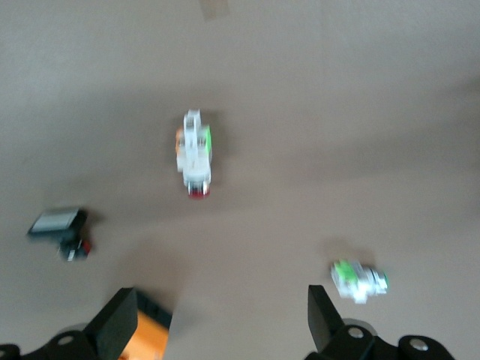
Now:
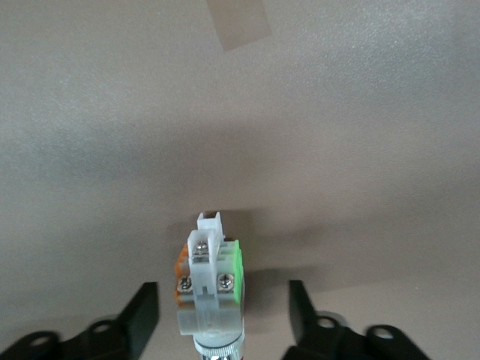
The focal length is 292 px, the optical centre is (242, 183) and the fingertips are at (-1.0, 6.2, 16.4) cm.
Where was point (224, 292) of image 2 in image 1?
[201, 148]
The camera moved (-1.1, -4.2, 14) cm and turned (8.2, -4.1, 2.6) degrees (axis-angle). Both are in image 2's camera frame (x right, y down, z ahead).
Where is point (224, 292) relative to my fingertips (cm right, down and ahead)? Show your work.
Same point in image 1: (201, 148)
Lens distortion: small
With the camera's turn undone = (201, 148) rotated by (-8.2, 4.1, -2.6) degrees = (222, 191)
Disparity in y = 191 - 292 = -101 px
Pixels from centre = 191 - 183 = 8 px
Depth = (focal length × move down - pixels from centre × move ahead) / disparity = (292 × (-4.2) - 8 × 14) / (-101) = (-1226.4 - 112) / (-101) = -1338.4 / (-101) = 13.3 cm
Right of the camera = (x - centre x) × depth / focal length = (224 - 242) × 13.3 / 292 = -0.8 cm
Down from the camera = (y - centre y) × depth / focal length = (292 - 183) × 13.3 / 292 = 5.0 cm
Offset = (right, down, depth) - fingertips = (-0.8, 5.0, 13.3) - (-1.0, 6.2, 16.4) = (0.2, -1.2, -3.1) cm
Between the fingers? maybe
